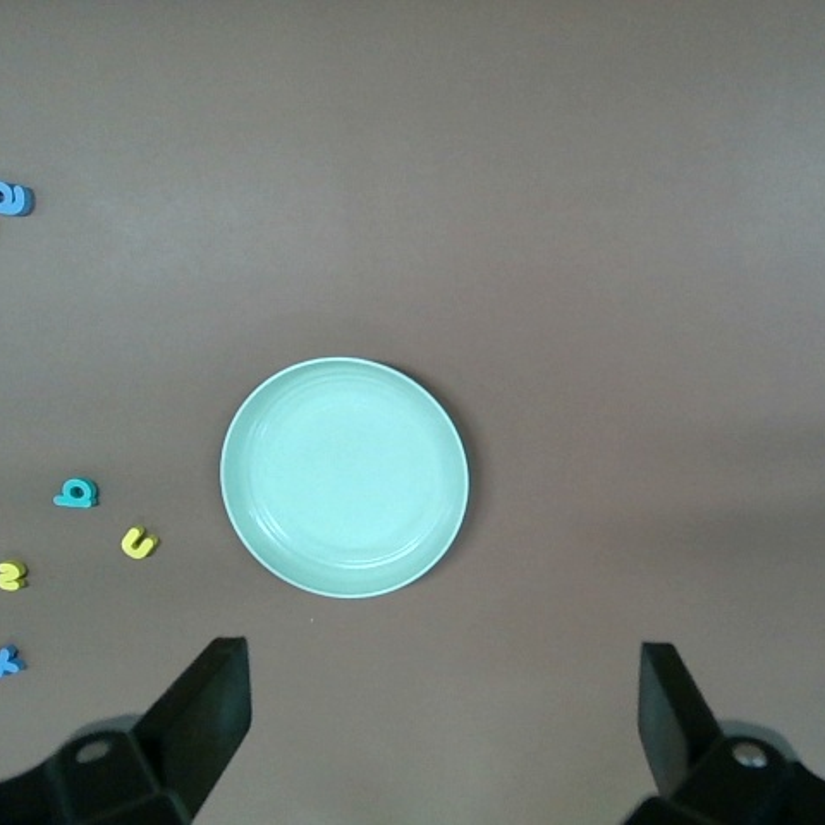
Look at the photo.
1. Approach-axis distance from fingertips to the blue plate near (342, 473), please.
0.39 meters.
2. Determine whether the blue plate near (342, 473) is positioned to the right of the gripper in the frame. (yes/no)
No.
